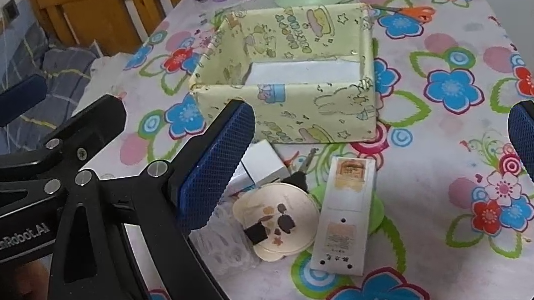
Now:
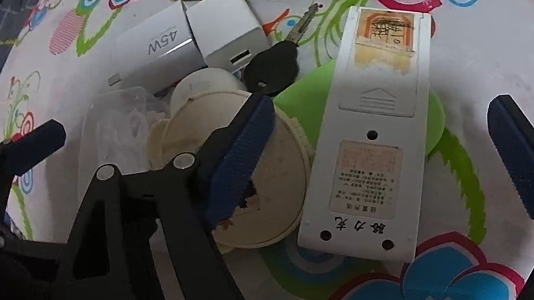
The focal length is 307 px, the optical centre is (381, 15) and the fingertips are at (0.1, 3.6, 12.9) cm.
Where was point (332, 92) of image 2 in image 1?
[324, 201]
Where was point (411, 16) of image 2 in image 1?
[364, 162]
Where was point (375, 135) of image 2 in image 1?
[344, 220]
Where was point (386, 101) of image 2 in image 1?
[350, 204]
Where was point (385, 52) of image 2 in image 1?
[350, 182]
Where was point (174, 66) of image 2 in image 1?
[237, 185]
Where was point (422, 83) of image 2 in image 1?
[367, 196]
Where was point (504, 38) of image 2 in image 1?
[426, 165]
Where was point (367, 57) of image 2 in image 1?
[341, 184]
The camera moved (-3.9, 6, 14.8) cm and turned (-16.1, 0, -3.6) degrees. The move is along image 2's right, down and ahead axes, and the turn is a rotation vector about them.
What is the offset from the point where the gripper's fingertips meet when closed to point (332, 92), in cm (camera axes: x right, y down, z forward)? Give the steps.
Same point in image 1: (324, 201)
Lens distortion: too large to triangulate
Estimated depth ≈ 12.9 cm
Right of the camera = (x - centre x) * depth / focal length = (332 - 381) * 12.9 / 307 = -2.1 cm
Down from the camera = (y - centre y) * depth / focal length = (92 - 15) * 12.9 / 307 = 3.2 cm
Offset = (right, down, depth) - fingertips = (-2.1, 3.2, 12.9) - (0.1, 3.6, 12.9) = (-2.2, -0.4, 0.0) cm
If I closed now, would that point be between the fingertips? maybe
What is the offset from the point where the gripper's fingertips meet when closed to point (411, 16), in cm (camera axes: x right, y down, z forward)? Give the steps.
Same point in image 1: (364, 162)
Lens distortion: too large to triangulate
Estimated depth ≈ 15.8 cm
Right of the camera = (x - centre x) * depth / focal length = (411 - 381) * 15.8 / 307 = 1.5 cm
Down from the camera = (y - centre y) * depth / focal length = (16 - 15) * 15.8 / 307 = 0.1 cm
Offset = (right, down, depth) - fingertips = (1.5, 0.1, 15.8) - (0.1, 3.6, 12.9) = (1.4, -3.5, 2.9) cm
If I closed now, would that point be between the fingertips? no
